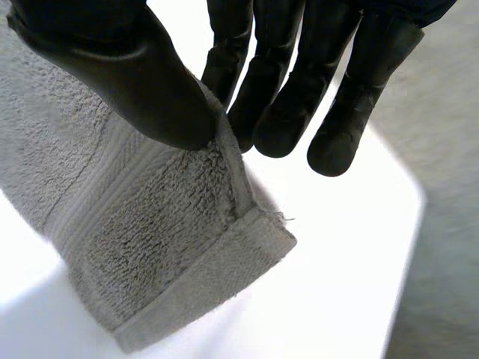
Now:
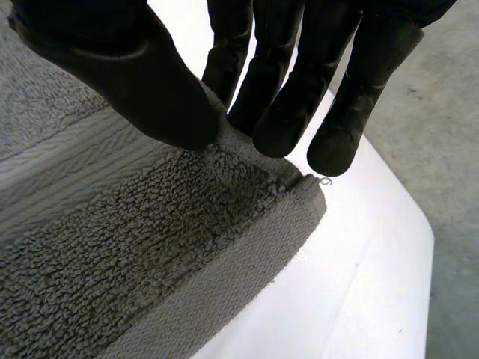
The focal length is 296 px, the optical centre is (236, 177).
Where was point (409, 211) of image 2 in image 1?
[401, 180]
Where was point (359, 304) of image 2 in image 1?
[350, 244]
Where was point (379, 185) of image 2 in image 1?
[374, 159]
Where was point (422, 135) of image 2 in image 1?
[413, 116]
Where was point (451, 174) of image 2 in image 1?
[438, 148]
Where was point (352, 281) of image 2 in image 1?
[346, 229]
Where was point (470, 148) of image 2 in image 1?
[452, 125]
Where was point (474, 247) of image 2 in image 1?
[459, 208]
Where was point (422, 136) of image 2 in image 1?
[413, 117]
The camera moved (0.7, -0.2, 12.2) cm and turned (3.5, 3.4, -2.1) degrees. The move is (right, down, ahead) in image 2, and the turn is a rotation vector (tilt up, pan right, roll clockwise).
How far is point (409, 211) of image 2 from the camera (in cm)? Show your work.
Same point in image 1: (401, 180)
Lens distortion: small
With the camera's turn undone = (401, 180) rotated by (-3.5, -3.4, 2.1) degrees = (379, 203)
Parallax in x = 379 - 409 = -30 px
Pixels from centre = 379 - 236 = 143 px
Depth = (focal length * move right - pixels from centre * move ahead) / parallax = (296 * 0.7 - 143 * 12.2) / (-30) = (207.2 - 1744.6) / (-30) = -1537.4 / (-30) = 51.2 cm
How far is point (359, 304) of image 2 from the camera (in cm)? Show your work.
Same point in image 1: (350, 244)
Lens distortion: small
With the camera's turn undone = (350, 244) rotated by (-3.5, -3.4, 2.1) degrees = (329, 266)
Parallax in y = 266 - 304 = -38 px
Pixels from centre = 266 - 177 = 89 px
Depth = (focal length * move down - pixels from centre * move ahead) / parallax = (296 * (-0.2) - 89 * 12.2) / (-38) = (-59.2 - 1085.8) / (-38) = -1145 / (-38) = 30.1 cm
